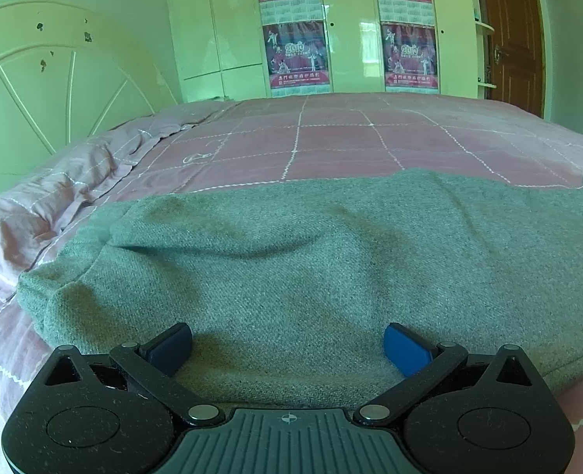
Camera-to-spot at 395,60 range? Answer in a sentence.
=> That's 63.3 inches.
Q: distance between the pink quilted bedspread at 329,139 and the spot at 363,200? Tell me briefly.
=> Just about 11.9 inches.
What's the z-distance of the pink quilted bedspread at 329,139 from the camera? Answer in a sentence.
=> Its depth is about 19.9 inches.
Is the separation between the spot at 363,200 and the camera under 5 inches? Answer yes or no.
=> no
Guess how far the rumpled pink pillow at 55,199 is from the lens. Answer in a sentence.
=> It's 14.9 inches away.
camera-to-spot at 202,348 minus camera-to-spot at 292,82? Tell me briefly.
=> Roughly -62.8 inches.
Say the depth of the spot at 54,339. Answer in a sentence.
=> It's about 4.7 inches away.
